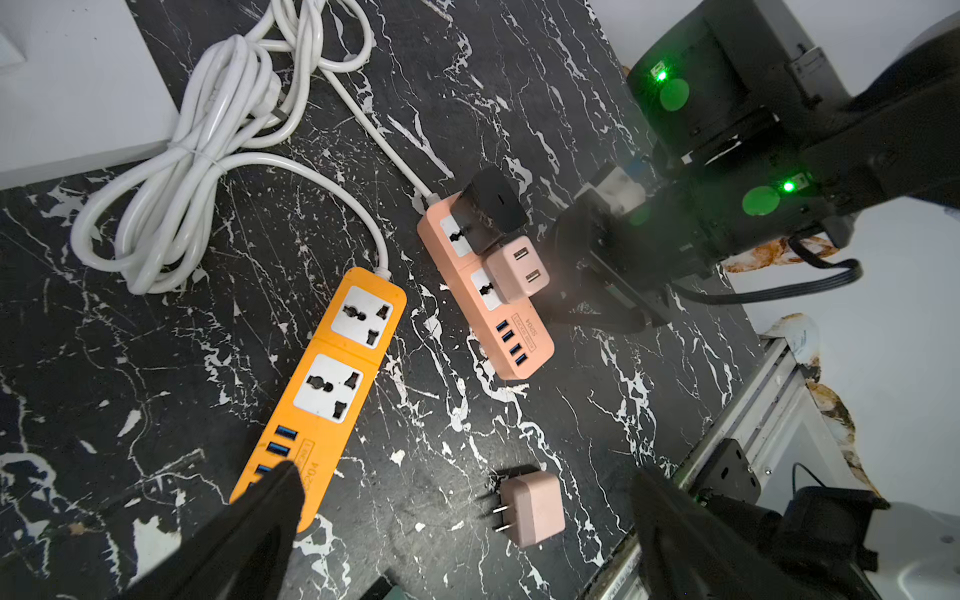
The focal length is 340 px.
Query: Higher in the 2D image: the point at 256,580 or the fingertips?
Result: In the 2D image, the fingertips appear higher than the point at 256,580.
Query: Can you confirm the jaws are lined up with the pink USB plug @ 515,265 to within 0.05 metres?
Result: yes
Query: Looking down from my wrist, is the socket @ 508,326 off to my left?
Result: no
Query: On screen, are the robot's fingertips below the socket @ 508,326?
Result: Yes.
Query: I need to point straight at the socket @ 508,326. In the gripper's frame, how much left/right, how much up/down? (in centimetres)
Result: To center the socket @ 508,326 on the tool axis, the gripper moves 3.1 centimetres to the right and 5.9 centimetres down.
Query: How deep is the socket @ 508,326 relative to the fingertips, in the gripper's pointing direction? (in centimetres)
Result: 17.5 centimetres ahead.
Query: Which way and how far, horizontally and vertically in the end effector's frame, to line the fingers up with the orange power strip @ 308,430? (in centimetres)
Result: It's 10.1 centimetres to the left and 7.7 centimetres down.
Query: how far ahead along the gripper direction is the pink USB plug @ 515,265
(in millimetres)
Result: That'd be 163 millimetres.
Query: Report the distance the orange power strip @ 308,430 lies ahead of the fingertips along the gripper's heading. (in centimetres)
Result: Something like 8.9 centimetres.
